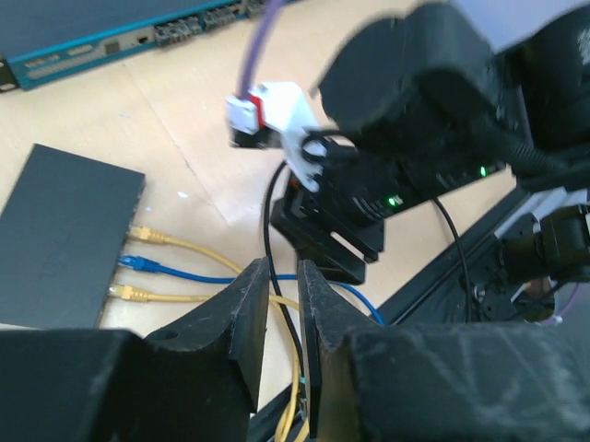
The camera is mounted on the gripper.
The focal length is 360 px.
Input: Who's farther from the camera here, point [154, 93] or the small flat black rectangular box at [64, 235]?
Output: The farther one is point [154, 93].
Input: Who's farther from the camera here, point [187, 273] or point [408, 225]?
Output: The farther one is point [408, 225].
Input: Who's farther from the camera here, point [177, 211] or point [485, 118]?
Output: The farther one is point [177, 211].
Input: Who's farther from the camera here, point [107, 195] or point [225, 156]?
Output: The farther one is point [225, 156].
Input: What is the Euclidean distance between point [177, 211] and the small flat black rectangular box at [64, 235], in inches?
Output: About 4.1 in, straight-line.
